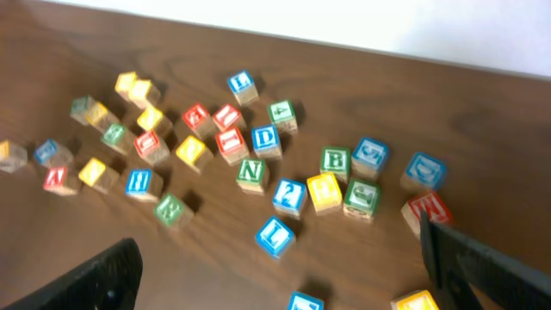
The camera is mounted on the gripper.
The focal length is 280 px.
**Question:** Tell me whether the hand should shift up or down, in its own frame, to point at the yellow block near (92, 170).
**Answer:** Down

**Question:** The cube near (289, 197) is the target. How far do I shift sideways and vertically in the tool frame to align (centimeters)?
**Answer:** Right: 1.7 cm, then down: 9.6 cm

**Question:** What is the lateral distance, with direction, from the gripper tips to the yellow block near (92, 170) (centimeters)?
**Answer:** Left: 24.1 cm

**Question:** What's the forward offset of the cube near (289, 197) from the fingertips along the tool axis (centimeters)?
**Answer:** 18.2 cm

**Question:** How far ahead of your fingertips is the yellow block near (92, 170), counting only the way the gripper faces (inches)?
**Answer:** 9.9 in

